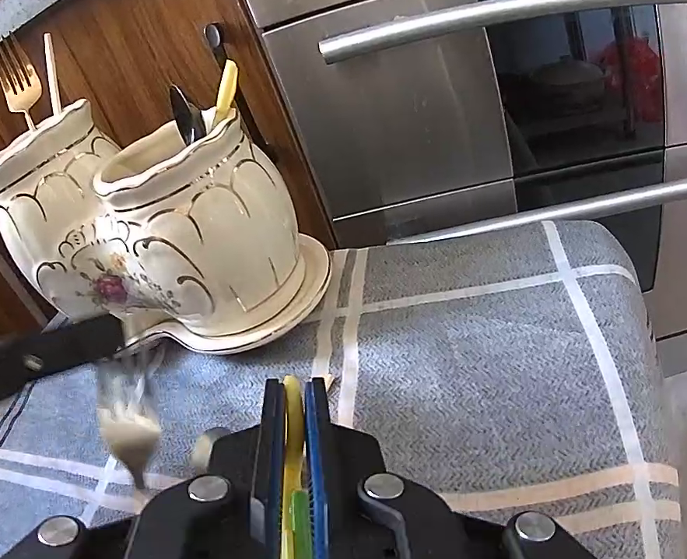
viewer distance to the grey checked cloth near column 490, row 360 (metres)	0.21
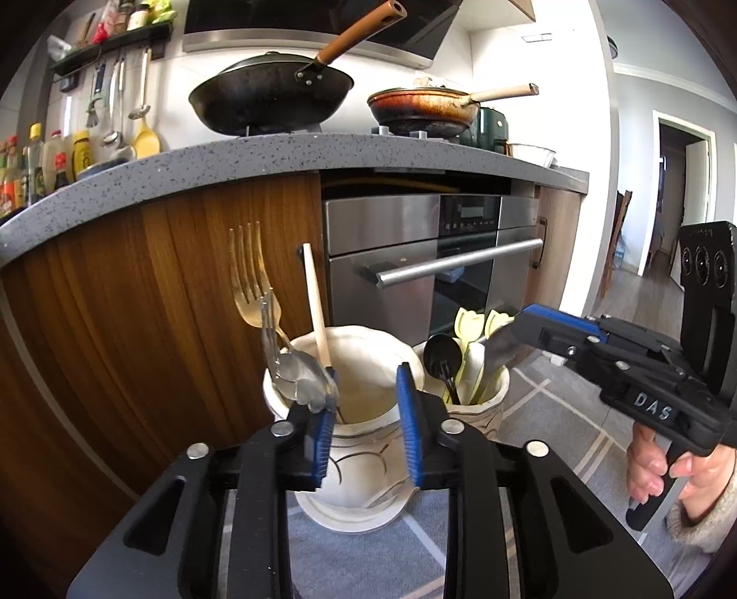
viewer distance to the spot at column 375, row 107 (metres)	0.64
